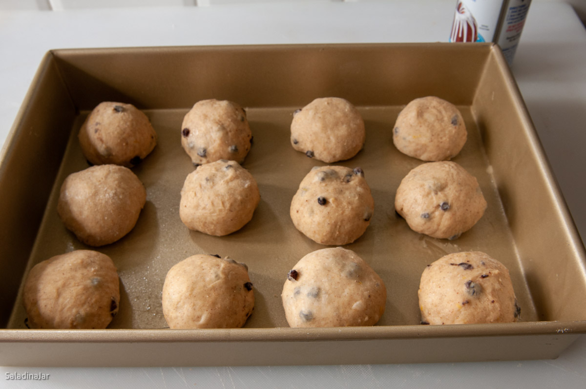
- the raisin studded dough ball at 333,290 camera depth: 39 centimeters.
- pixel 282,102 or pixel 559,289 farther away: Pixel 282,102.
- camera range to pixel 178,253: 45 centimeters.
- line length the raisin studded dough ball at 333,290 to pixel 521,266: 14 centimeters.
- depth at pixel 521,266: 44 centimeters.
